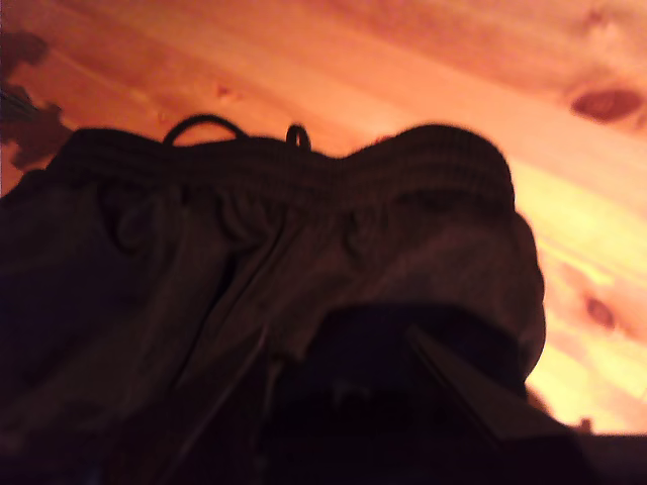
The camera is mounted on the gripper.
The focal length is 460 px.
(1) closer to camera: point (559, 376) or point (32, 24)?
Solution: point (559, 376)
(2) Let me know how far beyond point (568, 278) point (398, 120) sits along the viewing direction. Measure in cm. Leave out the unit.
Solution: 6.8
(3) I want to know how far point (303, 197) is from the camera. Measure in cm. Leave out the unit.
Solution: 29.6
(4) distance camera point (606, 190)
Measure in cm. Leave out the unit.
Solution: 27.5
